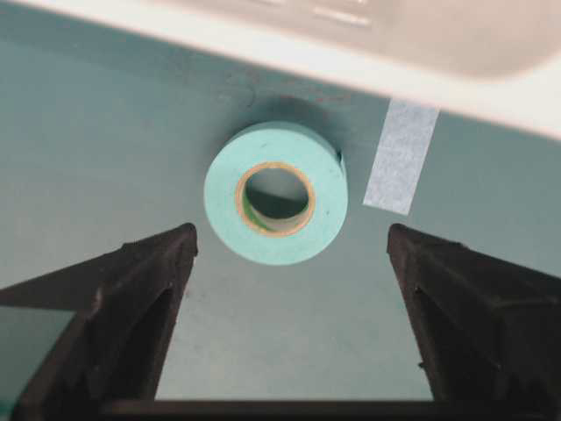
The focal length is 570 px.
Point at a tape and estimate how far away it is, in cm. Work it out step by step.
Pixel: (275, 145)
Opposite edges: (204, 193), (346, 193)
Span in the image = 346 - 204 = 142 px
Physical span: about 5.2 cm
Distance = focal length * physical span / span in the image = 570 * 5.2 / 142 = 20.9 cm
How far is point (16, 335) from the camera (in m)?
0.082
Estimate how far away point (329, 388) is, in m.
0.251
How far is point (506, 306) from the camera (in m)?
0.091
